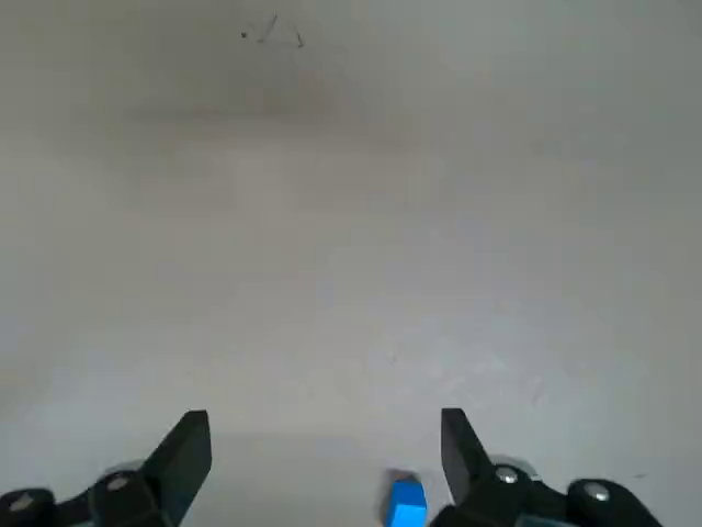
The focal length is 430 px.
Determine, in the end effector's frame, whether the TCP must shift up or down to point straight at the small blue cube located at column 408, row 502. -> down
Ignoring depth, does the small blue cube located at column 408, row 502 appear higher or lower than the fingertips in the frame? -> lower
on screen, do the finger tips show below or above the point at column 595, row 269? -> below
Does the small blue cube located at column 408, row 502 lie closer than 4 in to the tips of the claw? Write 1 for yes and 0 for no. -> 0
